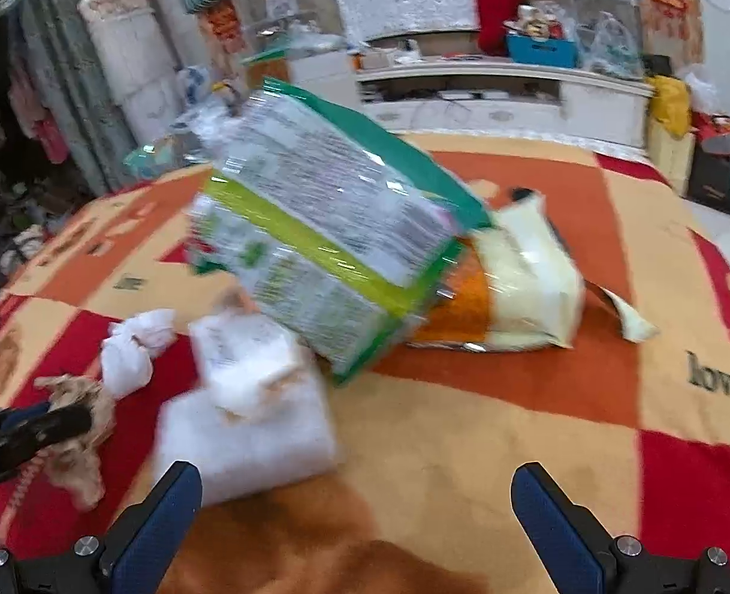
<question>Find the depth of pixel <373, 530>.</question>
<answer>5.3 inches</answer>
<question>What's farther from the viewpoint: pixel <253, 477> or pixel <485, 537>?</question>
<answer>pixel <253, 477></answer>
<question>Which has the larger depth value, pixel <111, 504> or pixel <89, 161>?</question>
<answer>pixel <89, 161></answer>
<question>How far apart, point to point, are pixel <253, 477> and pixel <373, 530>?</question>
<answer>2.3 inches</answer>
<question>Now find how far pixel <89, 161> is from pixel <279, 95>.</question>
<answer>101.7 inches</answer>
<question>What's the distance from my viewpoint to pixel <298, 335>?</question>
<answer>6.5 inches</answer>
